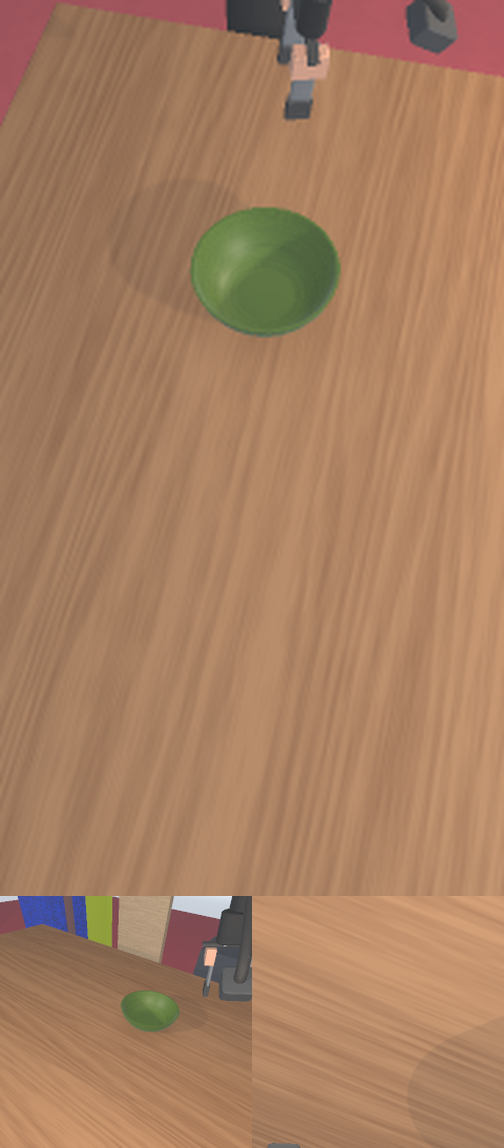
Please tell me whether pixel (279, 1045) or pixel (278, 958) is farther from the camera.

Pixel (279, 1045).

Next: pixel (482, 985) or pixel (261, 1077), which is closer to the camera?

Pixel (482, 985).

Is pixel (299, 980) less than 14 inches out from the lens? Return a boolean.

True

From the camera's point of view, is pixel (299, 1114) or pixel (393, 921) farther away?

Pixel (299, 1114).

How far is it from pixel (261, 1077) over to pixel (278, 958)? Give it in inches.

~4.6 inches.

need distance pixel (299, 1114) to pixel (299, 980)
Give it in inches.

~5.3 inches.

